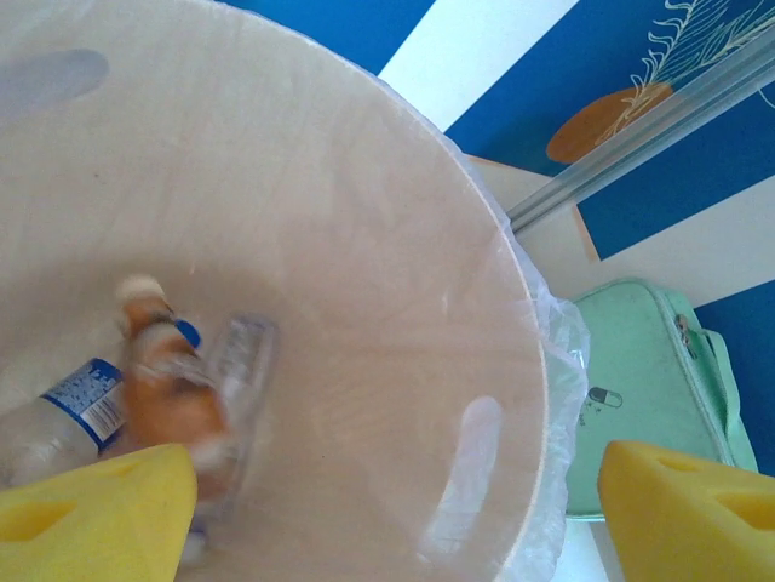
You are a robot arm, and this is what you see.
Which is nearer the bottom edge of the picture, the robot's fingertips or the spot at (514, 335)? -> the robot's fingertips
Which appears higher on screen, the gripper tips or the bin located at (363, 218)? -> the bin located at (363, 218)
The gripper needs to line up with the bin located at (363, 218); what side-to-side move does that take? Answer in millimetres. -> left by 18
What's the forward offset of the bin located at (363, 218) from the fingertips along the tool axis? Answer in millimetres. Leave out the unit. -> 213
